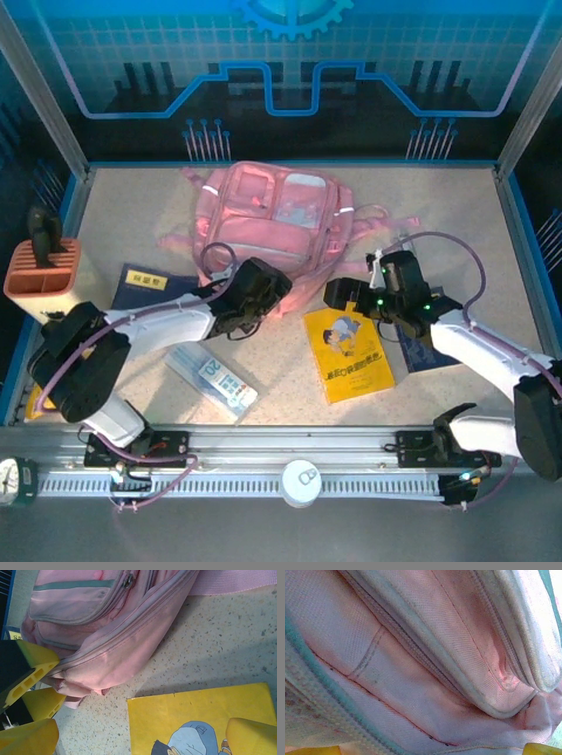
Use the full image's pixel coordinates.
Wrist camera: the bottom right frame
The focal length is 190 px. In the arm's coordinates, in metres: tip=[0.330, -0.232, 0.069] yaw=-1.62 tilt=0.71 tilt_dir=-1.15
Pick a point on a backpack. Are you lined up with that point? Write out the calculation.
Backpack: pixel (417, 712)
Where the gripper would land if lowered vertically: (430, 753)
Offset right in the picture ≈ 0.001 m
Offset up in the picture ≈ 0.017 m
Picture right, in the arm's axes = (cos(yaw), sin(yaw)) = (cos(-1.62), sin(-1.62)) = (-0.049, -0.999)
Picture up, in the arm's axes = (-sin(yaw), cos(yaw)) = (0.999, -0.049)
Move = offset right × picture right + offset up × picture up = 0.001 × (-0.049, -0.999) + 0.017 × (0.999, -0.049) = (0.017, -0.002) m
New position = tip + move = (0.330, -0.232) + (0.017, -0.002) = (0.347, -0.234) m
Length of the move = √(0.017² + (-0.002)²) = 0.017 m
Lined up (within 0.02 m)? 0.017 < 0.02, so yes
